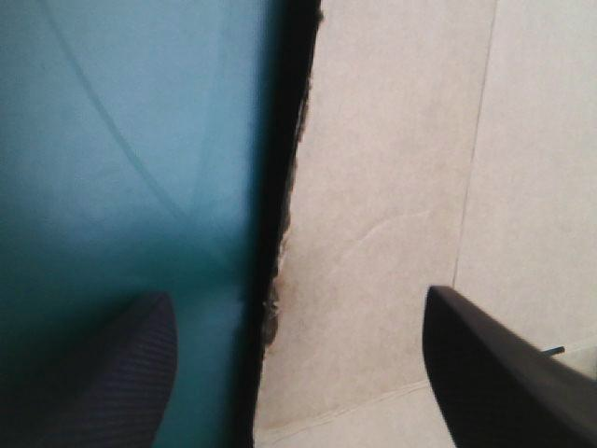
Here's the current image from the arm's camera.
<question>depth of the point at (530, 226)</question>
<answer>Depth: 25.8cm.</answer>
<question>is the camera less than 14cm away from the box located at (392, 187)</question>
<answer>No</answer>
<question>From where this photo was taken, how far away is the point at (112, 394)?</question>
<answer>I'd say 8.4cm.</answer>
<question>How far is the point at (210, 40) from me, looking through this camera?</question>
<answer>The point at (210, 40) sits about 12.9cm away.</answer>
